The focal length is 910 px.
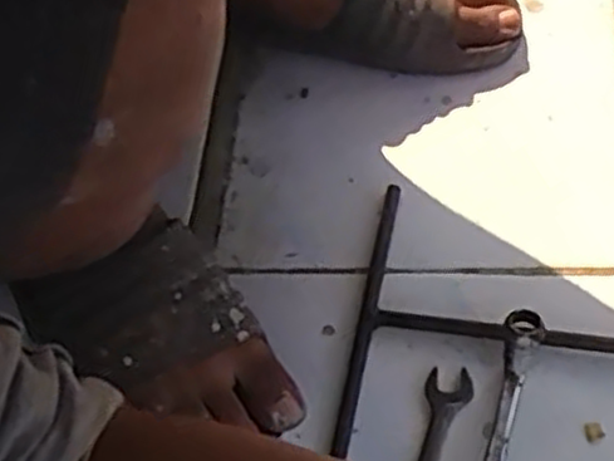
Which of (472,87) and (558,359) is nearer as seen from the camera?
(558,359)

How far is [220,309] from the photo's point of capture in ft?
1.711

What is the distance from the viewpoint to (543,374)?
0.531 metres

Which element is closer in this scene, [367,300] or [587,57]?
[367,300]

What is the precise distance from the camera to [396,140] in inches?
25.33

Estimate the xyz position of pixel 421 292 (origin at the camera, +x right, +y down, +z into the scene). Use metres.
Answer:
(0.074, 0.039, 0.580)

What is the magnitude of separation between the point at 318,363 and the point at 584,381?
161 mm

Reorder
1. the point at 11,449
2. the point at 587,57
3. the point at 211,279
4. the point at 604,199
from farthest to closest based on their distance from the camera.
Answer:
the point at 587,57 → the point at 604,199 → the point at 211,279 → the point at 11,449

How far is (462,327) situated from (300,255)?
0.400 ft

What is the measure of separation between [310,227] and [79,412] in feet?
1.110

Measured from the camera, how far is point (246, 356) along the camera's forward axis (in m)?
0.533

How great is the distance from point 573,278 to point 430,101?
0.564 ft

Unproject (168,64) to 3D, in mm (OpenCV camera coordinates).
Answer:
(-29, -35, 193)

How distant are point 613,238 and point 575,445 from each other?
14.2 centimetres

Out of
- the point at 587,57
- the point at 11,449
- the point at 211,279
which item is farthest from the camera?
the point at 587,57

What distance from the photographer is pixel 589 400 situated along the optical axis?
522mm

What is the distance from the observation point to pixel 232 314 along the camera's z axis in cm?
52.3

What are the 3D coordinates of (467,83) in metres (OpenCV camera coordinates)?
(0.117, -0.108, 0.650)

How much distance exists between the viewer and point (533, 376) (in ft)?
1.743

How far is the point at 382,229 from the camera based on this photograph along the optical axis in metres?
0.604

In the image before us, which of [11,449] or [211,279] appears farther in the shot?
[211,279]

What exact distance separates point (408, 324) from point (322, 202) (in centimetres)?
11.4

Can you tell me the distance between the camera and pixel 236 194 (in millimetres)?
640
